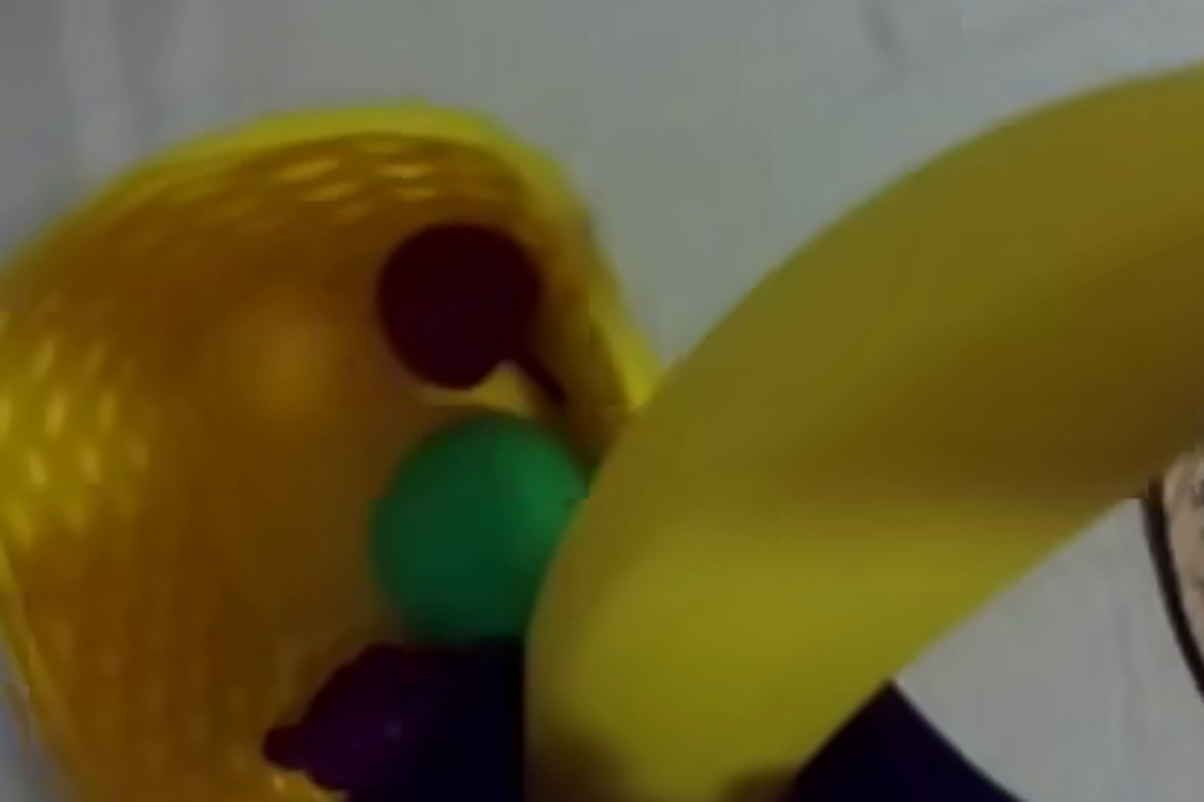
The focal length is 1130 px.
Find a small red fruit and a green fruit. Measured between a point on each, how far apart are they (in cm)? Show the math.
Small red fruit: pixel (456, 301), depth ≈ 33.1 cm
Green fruit: pixel (482, 529), depth ≈ 30.7 cm
Gap in the image plane ≈ 6.4 cm
Depth gap = 33.1 - 30.7 = 2.4 cm
Distance = sqrt(gap in the image plane^2 + depth gap^2) = sqrt(6.4^2 + 2.4^2) = 6.8 cm
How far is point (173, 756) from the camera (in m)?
0.301
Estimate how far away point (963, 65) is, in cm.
32.6
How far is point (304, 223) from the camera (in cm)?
31.6
